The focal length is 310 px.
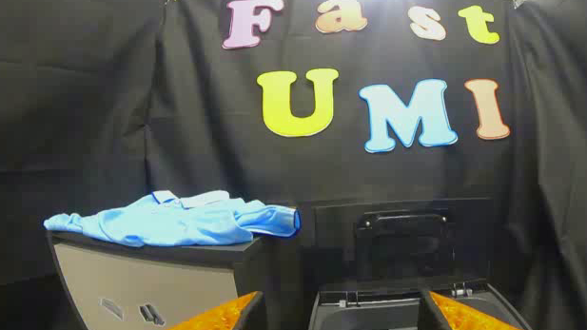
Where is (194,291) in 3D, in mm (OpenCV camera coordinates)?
(-129, 175, 343)

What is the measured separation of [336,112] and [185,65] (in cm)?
68.3

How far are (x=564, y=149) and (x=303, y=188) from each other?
102.2cm

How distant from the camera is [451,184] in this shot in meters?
1.056

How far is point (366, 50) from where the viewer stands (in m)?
1.185

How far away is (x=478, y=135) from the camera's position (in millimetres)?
1065

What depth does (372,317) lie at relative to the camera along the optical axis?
522 mm

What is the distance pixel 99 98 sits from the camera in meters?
0.959

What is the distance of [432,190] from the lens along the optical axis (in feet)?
3.485

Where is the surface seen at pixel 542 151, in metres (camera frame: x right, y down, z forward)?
(0.937, -0.069, 0.908)

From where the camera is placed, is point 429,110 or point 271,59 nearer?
point 429,110

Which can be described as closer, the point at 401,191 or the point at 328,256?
the point at 328,256

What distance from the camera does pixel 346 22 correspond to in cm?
122.7

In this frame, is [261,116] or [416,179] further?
[261,116]

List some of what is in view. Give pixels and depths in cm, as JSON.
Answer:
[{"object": "clothes", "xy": [180, 219], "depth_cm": 42.5}, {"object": "light-coloured cabinet", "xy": [151, 295], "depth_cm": 36.1}]

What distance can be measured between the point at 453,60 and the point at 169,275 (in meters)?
1.313

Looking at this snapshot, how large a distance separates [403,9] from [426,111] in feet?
1.971

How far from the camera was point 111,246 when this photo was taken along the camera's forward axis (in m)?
0.371
